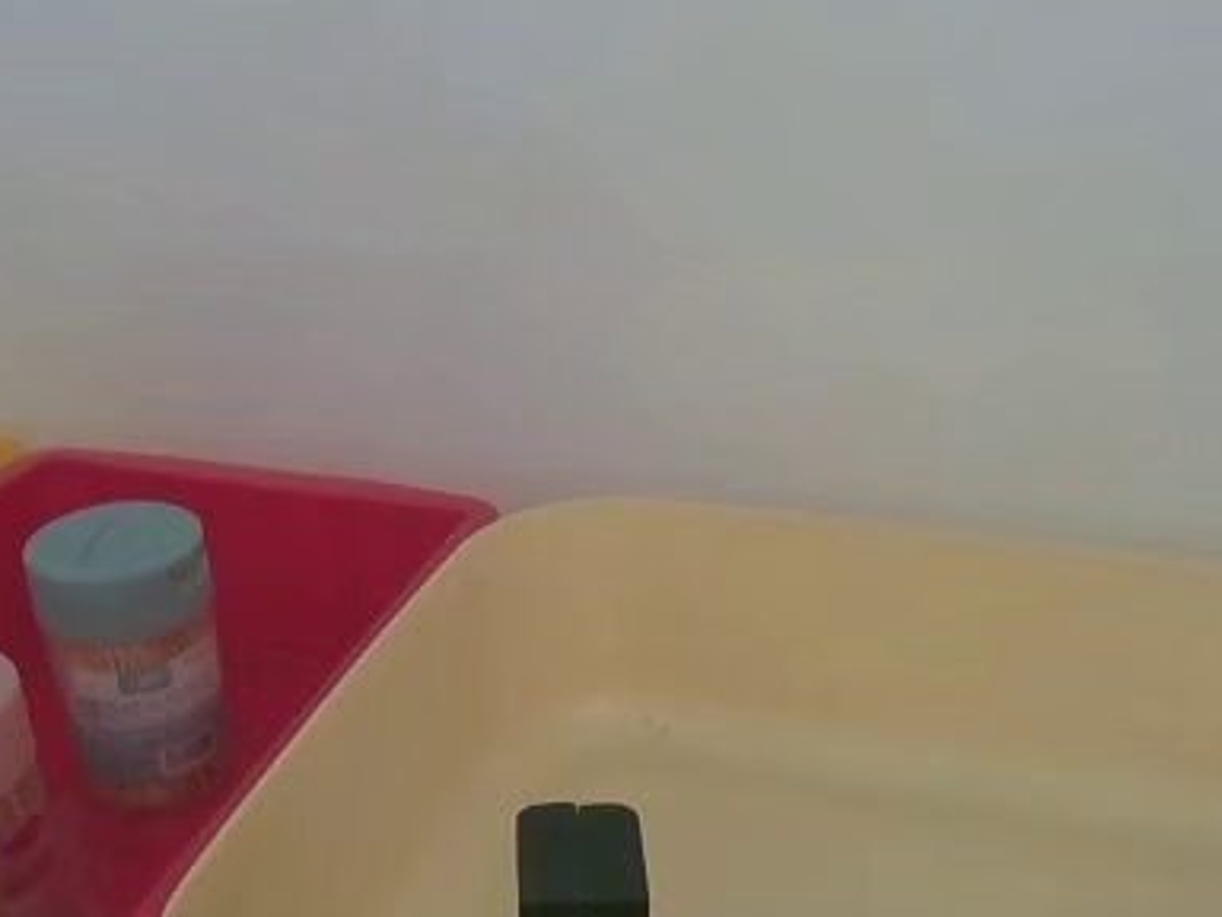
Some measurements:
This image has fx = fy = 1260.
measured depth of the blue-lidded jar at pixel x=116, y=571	33.4 cm
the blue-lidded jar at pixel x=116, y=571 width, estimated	4.4 cm
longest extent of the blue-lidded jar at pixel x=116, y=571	8.7 cm
